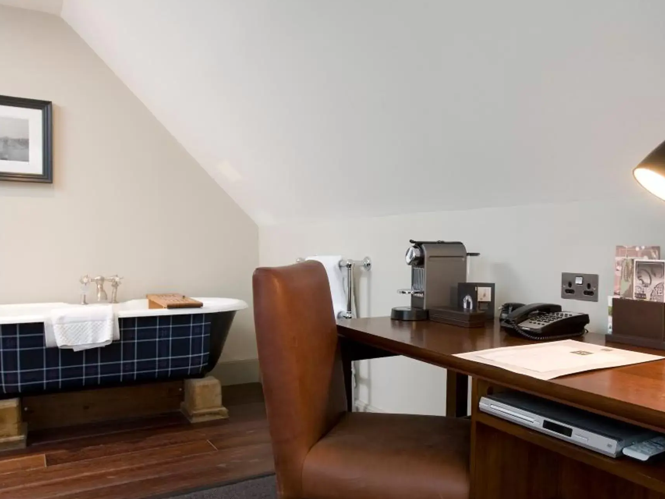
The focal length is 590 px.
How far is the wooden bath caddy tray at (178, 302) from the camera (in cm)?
358.8
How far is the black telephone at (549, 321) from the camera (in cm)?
172.7
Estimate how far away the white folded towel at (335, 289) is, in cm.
320.9
